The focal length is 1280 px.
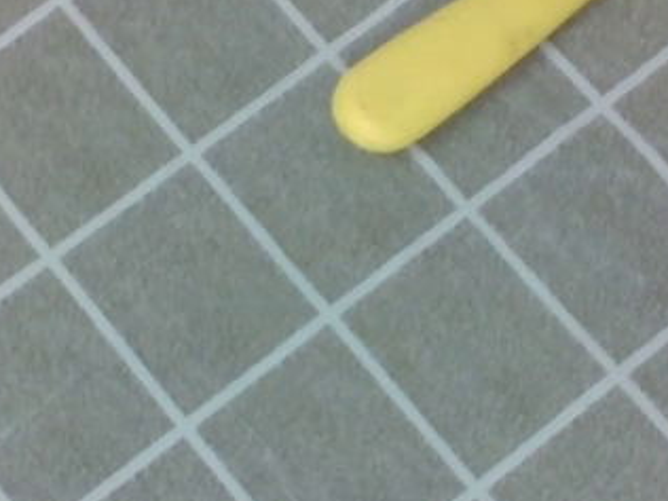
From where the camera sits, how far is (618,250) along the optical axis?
283 millimetres

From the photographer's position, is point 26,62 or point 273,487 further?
point 26,62

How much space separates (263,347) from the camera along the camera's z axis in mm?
273

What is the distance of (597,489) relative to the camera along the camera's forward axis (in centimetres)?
26.5

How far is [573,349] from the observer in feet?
0.902

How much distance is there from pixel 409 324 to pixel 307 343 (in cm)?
2.2

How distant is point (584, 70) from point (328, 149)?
61 millimetres

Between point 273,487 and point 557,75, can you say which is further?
point 557,75

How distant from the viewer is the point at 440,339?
0.275 m

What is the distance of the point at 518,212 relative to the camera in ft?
0.935

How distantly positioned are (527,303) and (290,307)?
0.167 ft

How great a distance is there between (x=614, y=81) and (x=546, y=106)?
17 millimetres

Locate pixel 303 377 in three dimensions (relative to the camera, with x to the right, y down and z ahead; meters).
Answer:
(-0.006, 0.027, 0.271)

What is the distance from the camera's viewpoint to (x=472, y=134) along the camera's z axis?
291mm

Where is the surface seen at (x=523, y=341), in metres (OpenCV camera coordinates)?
(0.040, 0.020, 0.275)

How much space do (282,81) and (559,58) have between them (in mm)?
63

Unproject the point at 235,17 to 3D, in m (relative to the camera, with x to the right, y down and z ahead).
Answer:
(-0.023, -0.053, 0.299)

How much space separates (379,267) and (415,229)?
0.012 meters

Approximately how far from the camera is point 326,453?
26.6cm

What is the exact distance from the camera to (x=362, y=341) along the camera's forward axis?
274mm
